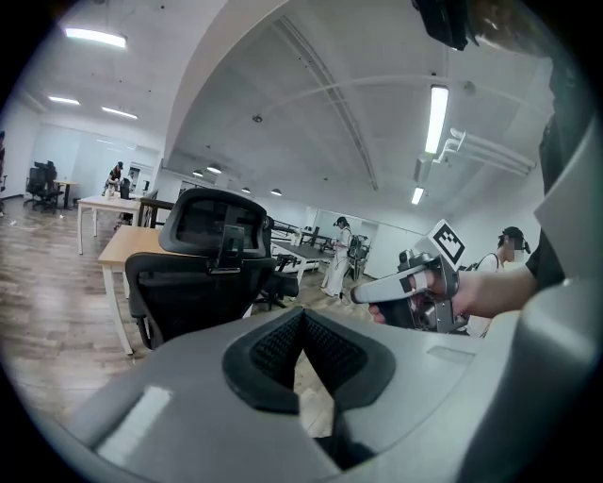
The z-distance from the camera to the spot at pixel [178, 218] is 0.32 m.
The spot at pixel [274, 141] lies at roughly 3.90 m from the camera.
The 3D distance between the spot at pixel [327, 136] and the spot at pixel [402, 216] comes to 4.03 m.
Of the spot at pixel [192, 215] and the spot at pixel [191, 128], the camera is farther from the spot at pixel [191, 128].
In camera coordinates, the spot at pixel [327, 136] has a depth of 3.14 m.
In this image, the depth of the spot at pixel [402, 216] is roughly 4.78 m.
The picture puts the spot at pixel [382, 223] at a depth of 5.24 m.
